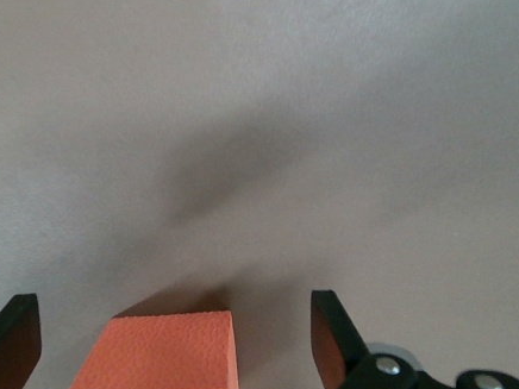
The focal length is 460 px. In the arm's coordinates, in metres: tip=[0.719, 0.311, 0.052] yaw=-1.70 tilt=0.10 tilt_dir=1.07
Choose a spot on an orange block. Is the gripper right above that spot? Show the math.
Orange block: pixel (162, 365)
Going straight down, the gripper lands at: (193, 249)
Offset right in the picture ≈ -0.008 m
Offset up in the picture ≈ -0.033 m
Picture right, in the arm's axes = (cos(yaw), sin(yaw)) = (cos(-1.70), sin(-1.70)) = (-0.129, -0.992)
Picture up, in the arm's axes = (-sin(yaw), cos(yaw)) = (0.992, -0.129)
Move = offset right · picture right + offset up · picture up = -0.008 · (-0.129, -0.992) + (-0.033) · (0.992, -0.129) = (-0.032, 0.012) m
Goal = tip + move = (0.719, 0.311) + (-0.032, 0.012) = (0.687, 0.323) m
Length of the move = √((-0.032)² + 0.012²) = 0.034 m
Lined up (within 0.02 m)? 0.034 ≥ 0.02, so no
